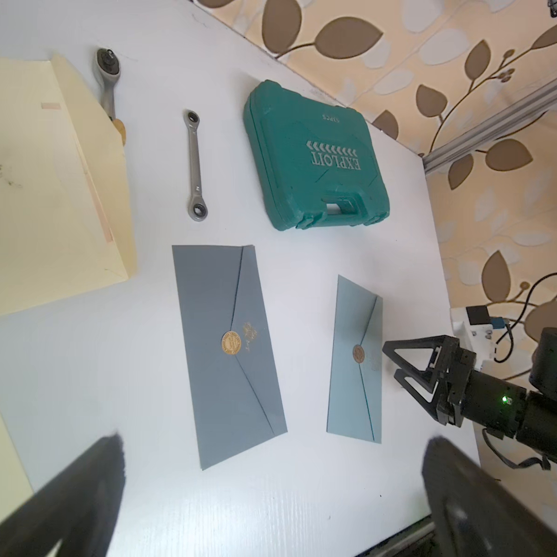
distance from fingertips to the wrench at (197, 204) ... 0.320 m
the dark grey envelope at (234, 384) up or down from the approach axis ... down
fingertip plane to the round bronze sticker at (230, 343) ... 0.226 m
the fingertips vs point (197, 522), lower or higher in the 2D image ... higher
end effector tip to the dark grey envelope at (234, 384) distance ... 0.266 m
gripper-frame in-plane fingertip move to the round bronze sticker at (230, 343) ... left: 0.050 m / down: 0.137 m
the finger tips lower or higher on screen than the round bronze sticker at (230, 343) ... lower
